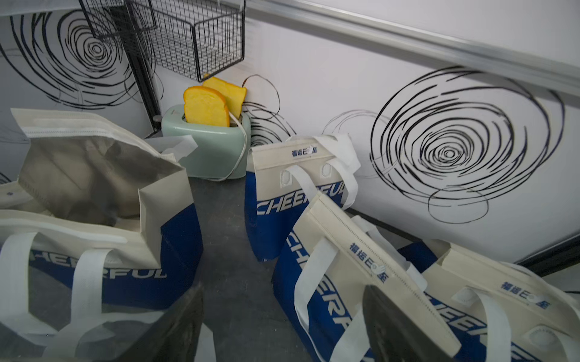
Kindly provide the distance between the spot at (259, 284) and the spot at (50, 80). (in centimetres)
around 67.4 cm
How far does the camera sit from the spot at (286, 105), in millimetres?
around 551 mm
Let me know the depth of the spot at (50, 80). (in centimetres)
around 48.7 cm
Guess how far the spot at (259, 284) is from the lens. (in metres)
around 0.443 m
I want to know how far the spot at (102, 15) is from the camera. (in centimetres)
around 54.0 cm
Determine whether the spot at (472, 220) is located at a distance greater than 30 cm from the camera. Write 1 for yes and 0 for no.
1
